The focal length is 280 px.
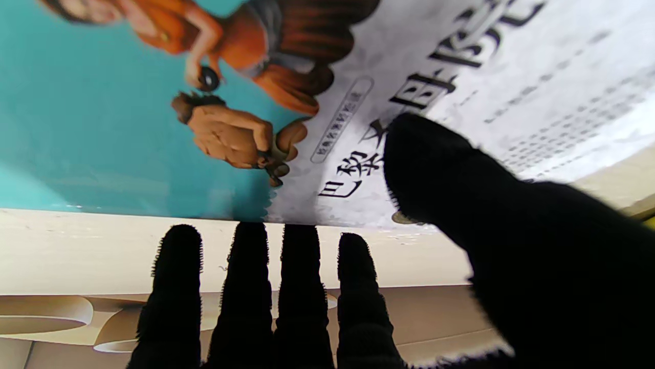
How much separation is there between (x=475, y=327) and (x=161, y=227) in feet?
1.691

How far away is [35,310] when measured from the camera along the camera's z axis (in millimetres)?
380

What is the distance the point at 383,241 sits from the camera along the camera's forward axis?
0.224m

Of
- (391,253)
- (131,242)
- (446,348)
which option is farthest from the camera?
(446,348)

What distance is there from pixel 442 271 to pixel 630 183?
0.760 feet

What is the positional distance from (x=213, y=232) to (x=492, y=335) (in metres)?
0.508

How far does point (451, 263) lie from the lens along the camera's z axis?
317 mm

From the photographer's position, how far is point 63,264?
0.226 m

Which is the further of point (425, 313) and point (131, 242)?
point (425, 313)

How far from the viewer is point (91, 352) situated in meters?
0.359

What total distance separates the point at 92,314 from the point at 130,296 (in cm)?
6.5

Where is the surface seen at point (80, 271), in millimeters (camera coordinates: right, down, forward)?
(-213, 79, 249)

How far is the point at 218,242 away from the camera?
0.200 m

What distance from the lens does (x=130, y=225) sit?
0.159 metres

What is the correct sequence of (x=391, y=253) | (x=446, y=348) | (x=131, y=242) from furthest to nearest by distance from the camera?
1. (x=446, y=348)
2. (x=391, y=253)
3. (x=131, y=242)

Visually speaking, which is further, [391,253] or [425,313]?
[425,313]

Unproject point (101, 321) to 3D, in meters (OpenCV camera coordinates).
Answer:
(-0.318, 0.202, 0.407)

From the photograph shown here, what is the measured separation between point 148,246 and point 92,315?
34.1 cm

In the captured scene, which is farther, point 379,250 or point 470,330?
point 470,330

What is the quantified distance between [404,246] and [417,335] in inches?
11.08

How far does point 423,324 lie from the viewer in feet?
1.477

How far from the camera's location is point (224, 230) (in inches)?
7.19

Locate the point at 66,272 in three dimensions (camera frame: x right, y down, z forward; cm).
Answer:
(-22.7, 8.0, 25.0)
